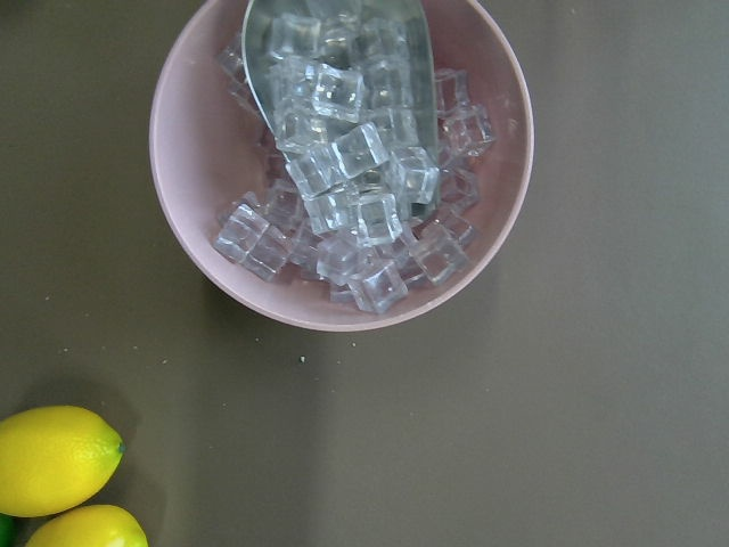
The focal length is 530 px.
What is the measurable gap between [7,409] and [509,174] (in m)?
0.38

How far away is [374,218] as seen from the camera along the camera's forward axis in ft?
0.92

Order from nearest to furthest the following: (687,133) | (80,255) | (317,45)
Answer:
1. (317,45)
2. (687,133)
3. (80,255)

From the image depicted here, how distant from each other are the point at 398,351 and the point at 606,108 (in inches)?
8.59

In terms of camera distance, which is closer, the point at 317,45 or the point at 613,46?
the point at 317,45

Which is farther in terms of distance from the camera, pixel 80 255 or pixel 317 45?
pixel 80 255

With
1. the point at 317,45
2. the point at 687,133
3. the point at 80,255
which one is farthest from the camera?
the point at 80,255

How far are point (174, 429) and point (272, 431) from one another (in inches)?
2.77

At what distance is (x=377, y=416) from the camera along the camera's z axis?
365 millimetres

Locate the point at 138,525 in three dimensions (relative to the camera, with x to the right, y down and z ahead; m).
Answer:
(-0.152, 0.170, 0.351)

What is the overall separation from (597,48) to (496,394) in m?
0.25

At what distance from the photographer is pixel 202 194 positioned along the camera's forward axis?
311 millimetres

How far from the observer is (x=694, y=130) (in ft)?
1.16

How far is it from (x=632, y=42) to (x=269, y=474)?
38.9cm

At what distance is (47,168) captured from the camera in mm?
381

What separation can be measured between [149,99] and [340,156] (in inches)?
7.24

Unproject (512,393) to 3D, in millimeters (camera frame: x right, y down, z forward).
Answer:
(100, 83, 360)

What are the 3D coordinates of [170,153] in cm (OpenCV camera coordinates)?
(-10.7, -6.5, 28.8)

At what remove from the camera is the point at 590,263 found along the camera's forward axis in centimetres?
35.8

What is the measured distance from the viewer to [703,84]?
35.4 centimetres

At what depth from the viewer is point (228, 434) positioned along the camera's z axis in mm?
371

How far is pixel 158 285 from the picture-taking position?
0.38 m

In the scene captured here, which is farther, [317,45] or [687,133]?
[687,133]
